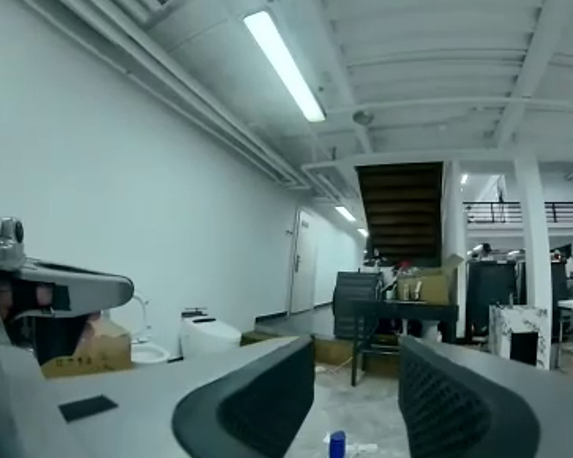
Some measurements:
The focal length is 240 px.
Estimate the distance from the camera to the point at 406,212.
A: 3.8 m
B: 2.1 m
A
Assess if the point at 528,100 is at a larger distance from the camera than the point at 491,147.
A: No
B: Yes
A
What's the z-distance of the point at 452,86 from the camera?
A: 3.4 m
B: 0.9 m
C: 1.7 m
C
Need to know the nearer one: the point at 150,236 or the point at 223,168.
A: the point at 223,168
B: the point at 150,236
B
camera to the point at 414,292 distance pls
A: 2.3 m
B: 5.0 m
A
